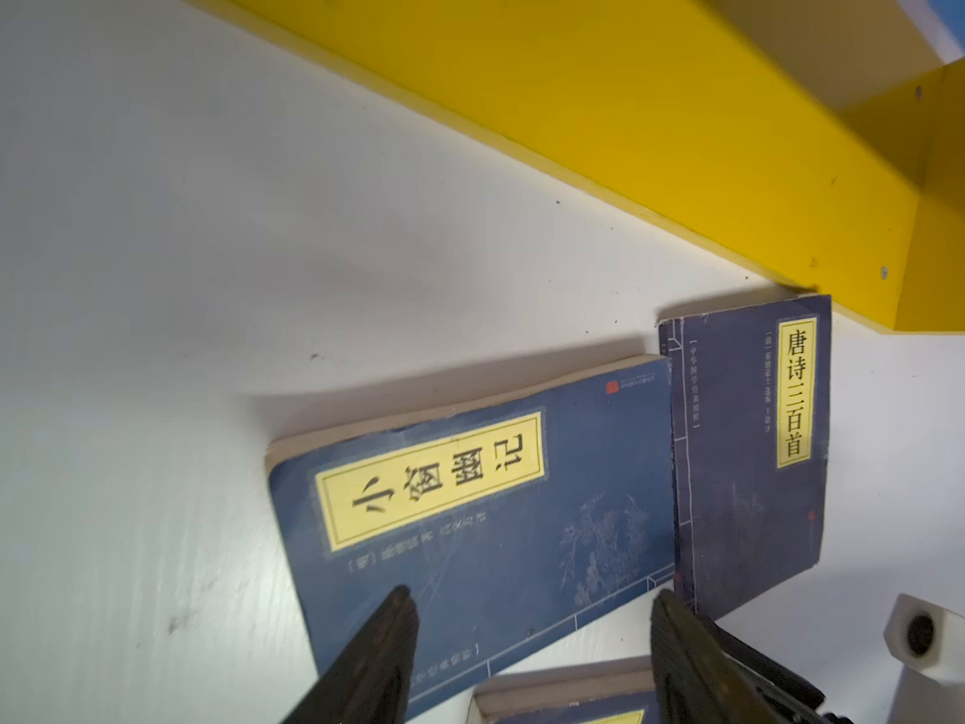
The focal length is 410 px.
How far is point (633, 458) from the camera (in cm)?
21.8
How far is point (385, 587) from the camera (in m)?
0.166
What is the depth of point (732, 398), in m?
0.248
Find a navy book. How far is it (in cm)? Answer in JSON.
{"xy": [495, 502], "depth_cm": 18.5}
